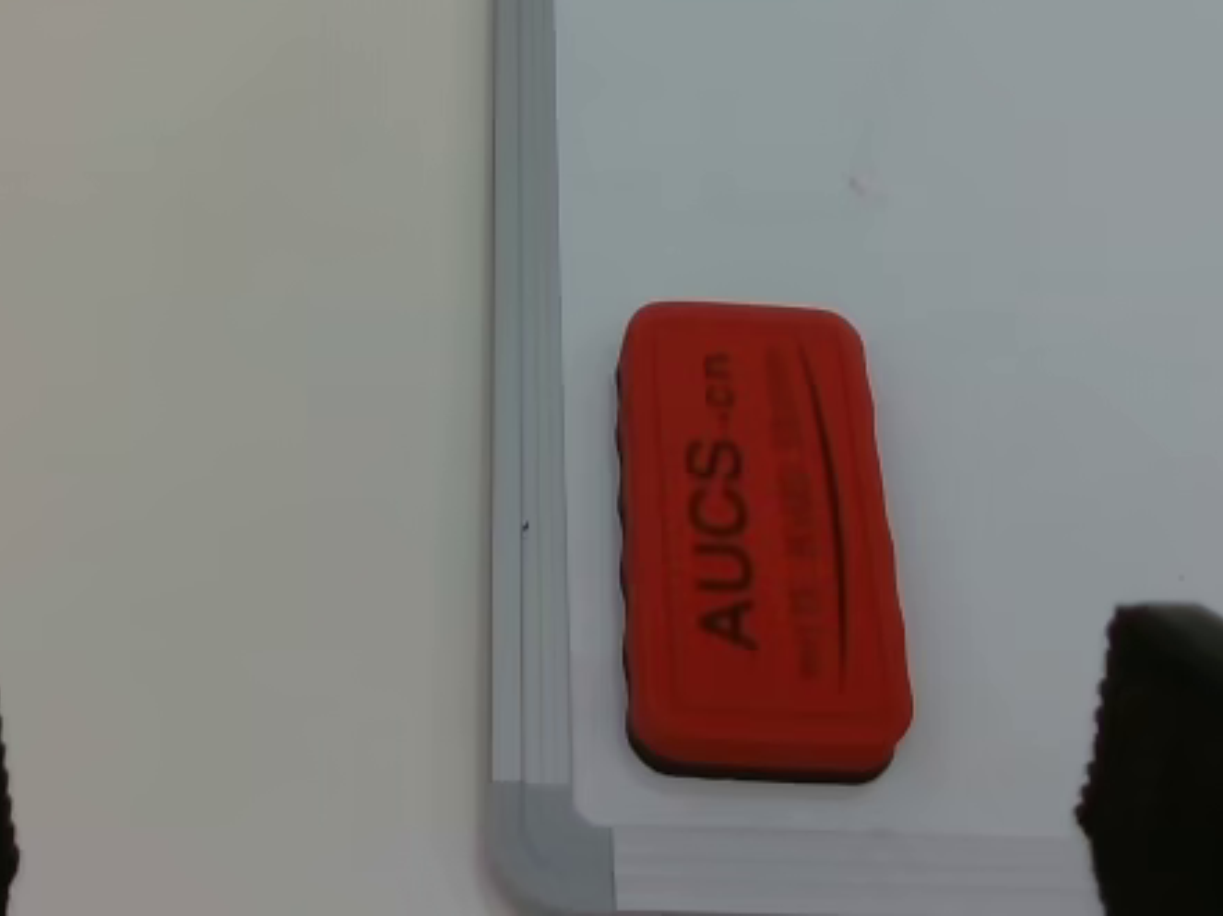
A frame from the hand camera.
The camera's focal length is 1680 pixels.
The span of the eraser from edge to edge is 0.06 m.
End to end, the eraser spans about 0.11 m.
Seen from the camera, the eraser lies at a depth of 0.37 m.
